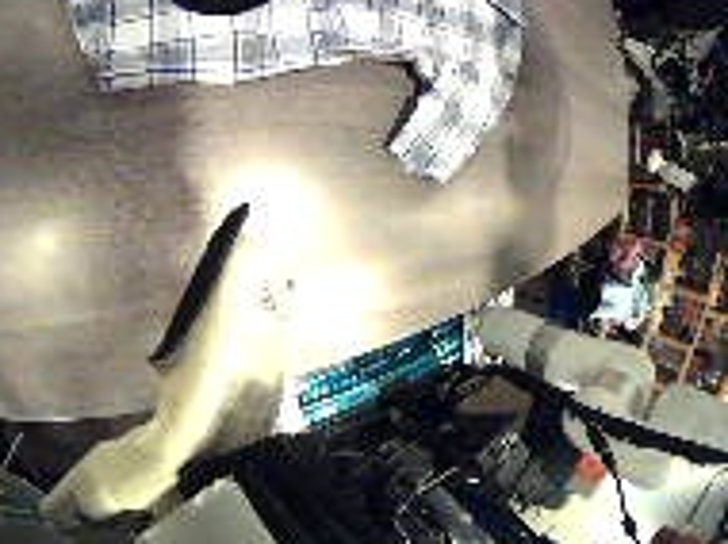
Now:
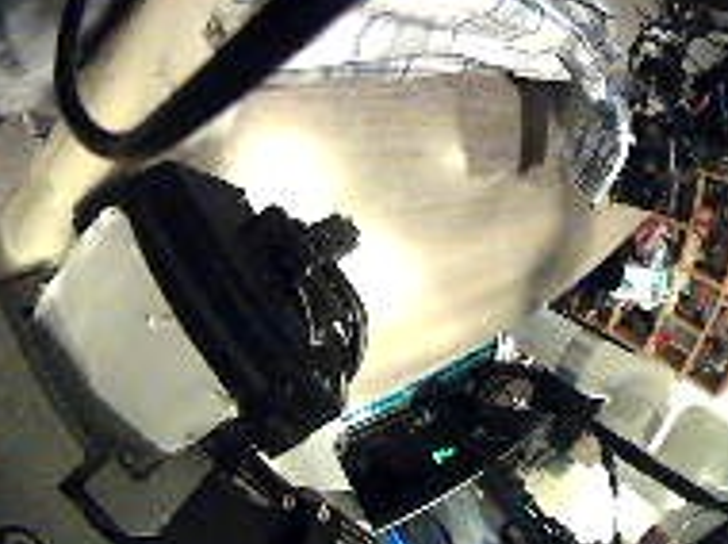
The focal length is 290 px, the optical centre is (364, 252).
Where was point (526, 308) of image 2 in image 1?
[492, 283]
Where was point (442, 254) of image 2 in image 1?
[387, 210]
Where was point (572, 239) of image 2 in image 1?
[535, 218]
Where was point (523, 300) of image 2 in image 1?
[481, 278]
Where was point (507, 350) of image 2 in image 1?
[476, 353]
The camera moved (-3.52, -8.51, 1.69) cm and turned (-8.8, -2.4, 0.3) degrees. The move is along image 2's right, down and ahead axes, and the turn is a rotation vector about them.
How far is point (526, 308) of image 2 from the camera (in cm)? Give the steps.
In image 1: (492, 283)
Lens distortion: too large to triangulate
Depth by eye ≈ 35.5 cm
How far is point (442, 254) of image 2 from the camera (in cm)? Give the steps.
In image 1: (387, 210)
Lens distortion: small
Without the rotation = (387, 210) rotated by (8.8, 2.4, -0.3) degrees = (400, 163)
Shift in y = 163 - 254 = -91 px
Pixels from centre = 163 - 252 = -89 px
Depth = (focal length · move down - pixels from centre · move ahead) / shift = (290 · (-8.51) - (-89) · 1.69) / (-91) = (-2467.9 - (-150.41)) / (-91) = -2317.49 / (-91) = 25.5 cm
